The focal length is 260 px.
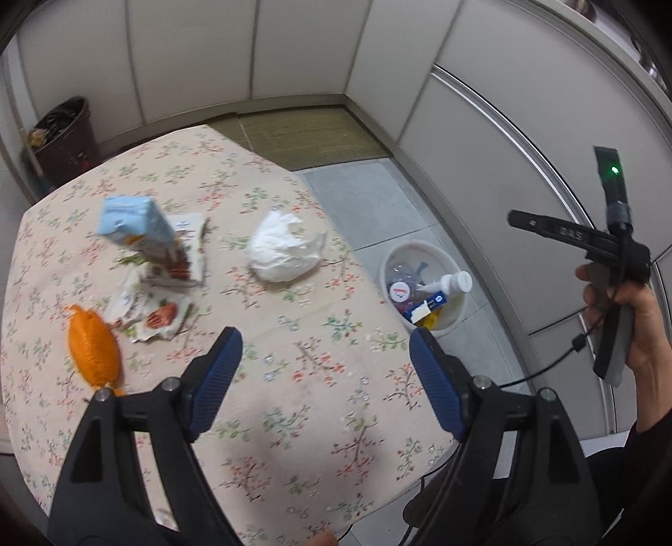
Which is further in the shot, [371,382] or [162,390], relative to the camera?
[371,382]

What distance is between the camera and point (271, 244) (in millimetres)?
259

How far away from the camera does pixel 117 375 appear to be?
19.7cm

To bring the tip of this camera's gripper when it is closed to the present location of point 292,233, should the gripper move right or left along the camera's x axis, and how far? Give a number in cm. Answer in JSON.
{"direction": "left", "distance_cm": 3.3}

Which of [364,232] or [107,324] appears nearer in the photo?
[107,324]

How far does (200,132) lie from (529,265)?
2.550 feet

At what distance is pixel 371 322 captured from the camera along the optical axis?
28.6 cm

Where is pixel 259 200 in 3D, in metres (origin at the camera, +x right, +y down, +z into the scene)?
(-0.090, -0.088, 0.342)

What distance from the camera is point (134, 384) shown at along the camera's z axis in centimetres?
19.9

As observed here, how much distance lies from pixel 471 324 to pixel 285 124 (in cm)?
91.3

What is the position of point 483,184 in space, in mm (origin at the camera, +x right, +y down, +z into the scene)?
(404, -204, 546)

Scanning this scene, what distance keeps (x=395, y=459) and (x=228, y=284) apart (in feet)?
0.893

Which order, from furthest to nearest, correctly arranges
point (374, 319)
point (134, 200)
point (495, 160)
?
point (495, 160) → point (374, 319) → point (134, 200)

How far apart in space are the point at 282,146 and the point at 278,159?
7.3cm

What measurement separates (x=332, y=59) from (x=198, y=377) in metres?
1.052

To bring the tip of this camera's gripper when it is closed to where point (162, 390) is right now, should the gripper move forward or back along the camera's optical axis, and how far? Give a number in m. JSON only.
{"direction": "back", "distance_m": 0.066}

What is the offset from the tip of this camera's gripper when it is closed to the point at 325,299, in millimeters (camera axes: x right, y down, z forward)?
(1, 5, 160)

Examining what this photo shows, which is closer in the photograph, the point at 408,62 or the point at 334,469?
the point at 334,469

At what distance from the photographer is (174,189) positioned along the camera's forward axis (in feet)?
1.062

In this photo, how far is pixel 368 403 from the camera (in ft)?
0.796

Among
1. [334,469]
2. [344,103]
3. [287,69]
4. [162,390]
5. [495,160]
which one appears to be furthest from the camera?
[344,103]

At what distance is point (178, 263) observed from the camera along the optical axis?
0.259 m

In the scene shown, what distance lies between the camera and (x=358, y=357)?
26.6 centimetres

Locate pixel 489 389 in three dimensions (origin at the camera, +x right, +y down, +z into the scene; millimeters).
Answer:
(56, 42, 67)

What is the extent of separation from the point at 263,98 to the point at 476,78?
73.0 cm

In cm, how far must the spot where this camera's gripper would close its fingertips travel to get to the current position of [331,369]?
14.5

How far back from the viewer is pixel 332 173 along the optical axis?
2.522ft
